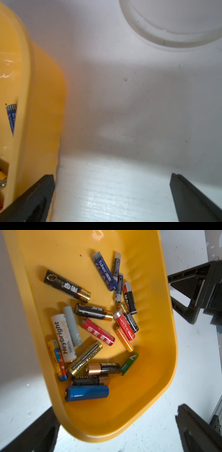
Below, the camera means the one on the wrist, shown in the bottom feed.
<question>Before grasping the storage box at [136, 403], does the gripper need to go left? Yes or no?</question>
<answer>No.</answer>
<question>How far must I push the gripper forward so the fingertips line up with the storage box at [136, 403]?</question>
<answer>Around 3.1 cm.</answer>
